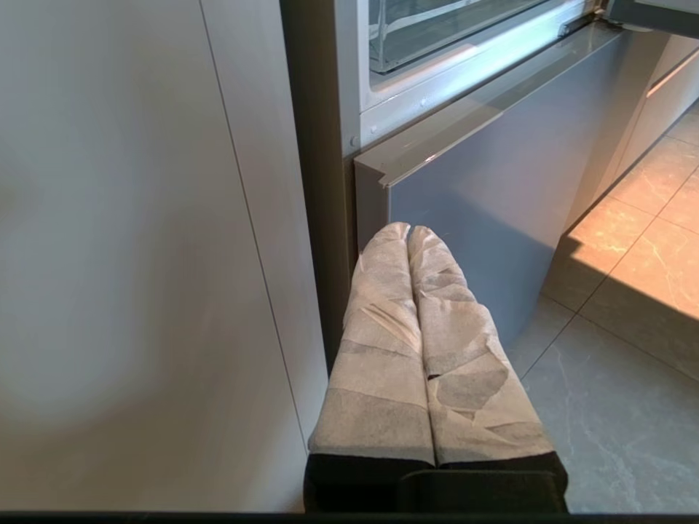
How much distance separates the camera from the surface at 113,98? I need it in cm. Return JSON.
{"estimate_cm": 30}
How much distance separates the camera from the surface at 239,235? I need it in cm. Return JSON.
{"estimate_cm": 44}
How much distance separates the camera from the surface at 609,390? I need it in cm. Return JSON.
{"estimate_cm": 112}
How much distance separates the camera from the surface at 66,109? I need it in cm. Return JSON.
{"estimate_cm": 28}
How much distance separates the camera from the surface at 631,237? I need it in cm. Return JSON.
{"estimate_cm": 148}
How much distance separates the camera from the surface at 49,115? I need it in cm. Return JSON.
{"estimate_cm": 28}
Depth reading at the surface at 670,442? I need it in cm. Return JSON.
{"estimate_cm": 102}
